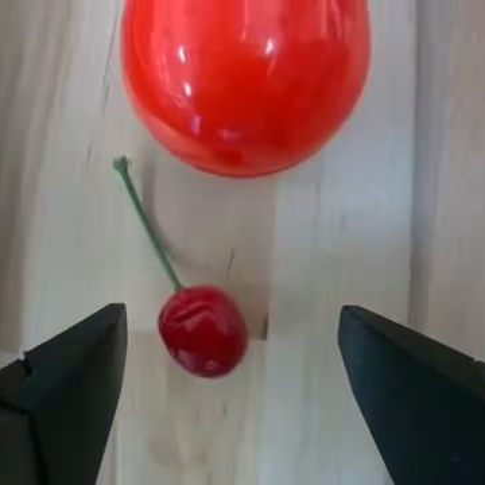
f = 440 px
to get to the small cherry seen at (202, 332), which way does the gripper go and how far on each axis left by 8 mm, down by 2 mm and back by 0 mm
